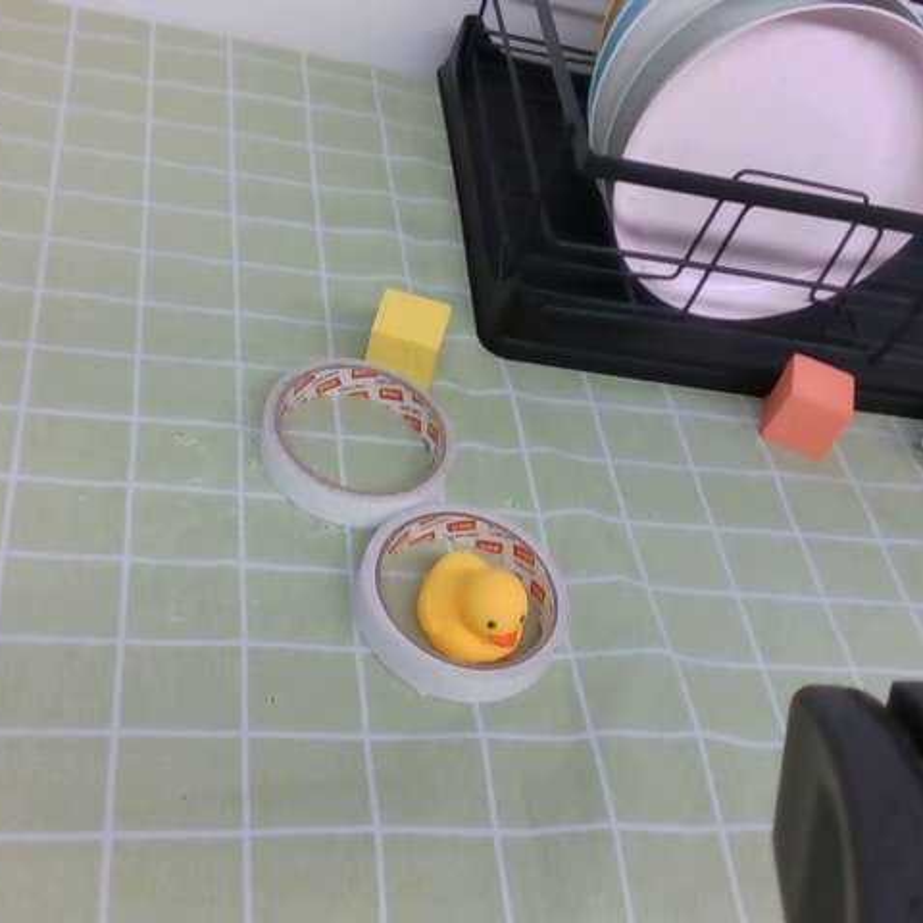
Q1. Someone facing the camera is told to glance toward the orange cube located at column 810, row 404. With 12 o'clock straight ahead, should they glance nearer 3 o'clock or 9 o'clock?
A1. 9 o'clock

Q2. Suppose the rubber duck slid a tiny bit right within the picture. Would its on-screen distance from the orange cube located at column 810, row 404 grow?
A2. No

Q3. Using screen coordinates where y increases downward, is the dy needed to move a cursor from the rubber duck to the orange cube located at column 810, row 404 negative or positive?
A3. Negative

